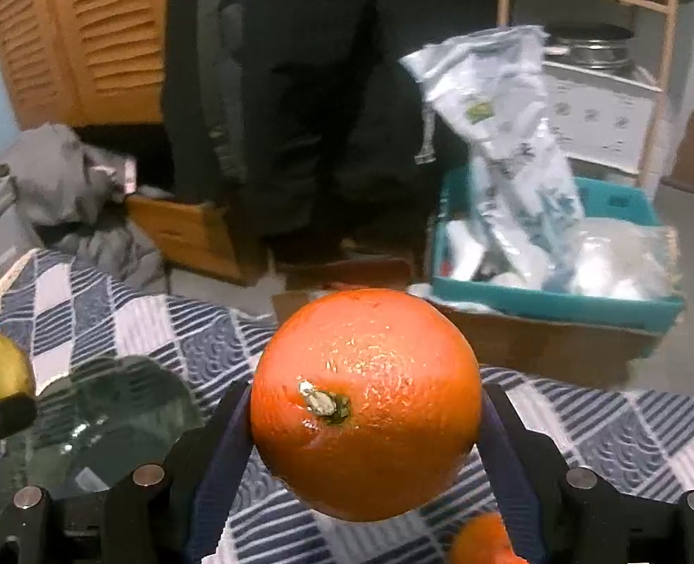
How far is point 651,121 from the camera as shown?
55.6 cm

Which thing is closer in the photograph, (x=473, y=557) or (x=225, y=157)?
(x=473, y=557)

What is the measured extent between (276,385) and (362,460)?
0.027m

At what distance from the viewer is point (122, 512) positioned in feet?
0.208

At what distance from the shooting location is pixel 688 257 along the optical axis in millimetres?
1028

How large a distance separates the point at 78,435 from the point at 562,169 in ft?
2.403

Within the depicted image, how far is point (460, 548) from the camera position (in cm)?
25.6

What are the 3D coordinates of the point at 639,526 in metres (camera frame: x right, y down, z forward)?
(0.055, 0.047, 0.059)

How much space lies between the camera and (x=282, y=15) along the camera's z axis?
47.1 centimetres

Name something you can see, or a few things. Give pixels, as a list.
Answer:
- glass plate (116,425)

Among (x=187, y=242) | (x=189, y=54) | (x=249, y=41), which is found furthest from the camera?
(x=187, y=242)

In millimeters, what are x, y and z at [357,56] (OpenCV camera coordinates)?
(12, -303, 532)

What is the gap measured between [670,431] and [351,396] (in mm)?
384

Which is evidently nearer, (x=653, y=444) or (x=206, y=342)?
(x=653, y=444)

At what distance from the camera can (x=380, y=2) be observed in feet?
1.598

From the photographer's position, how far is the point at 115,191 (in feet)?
3.116

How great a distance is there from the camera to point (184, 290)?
1.047m

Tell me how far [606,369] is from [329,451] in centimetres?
60.5
